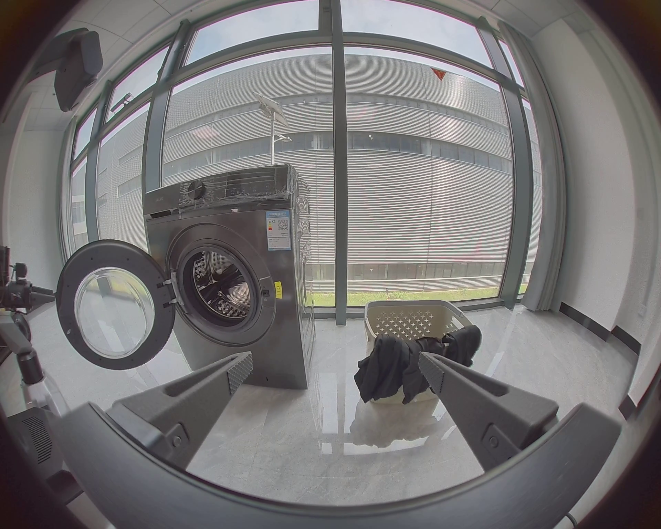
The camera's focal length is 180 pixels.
Q1. How far does the camera sit from pixel (473, 282) (m)? Round it.
A1. Depth: 1.23 metres.

Q2. Compute the depth of pixel (319, 274) in camera coordinates. Answer in m. Round it.
A2. I'd estimate 1.20 metres.

Q3. How far is pixel (473, 276) from me, looking through this camera (m)? Round it.
A3. Approximately 1.21 metres.

Q4. Distance of pixel (455, 289) from the lens (m)? Round it.
A4. Maybe 1.24 metres.

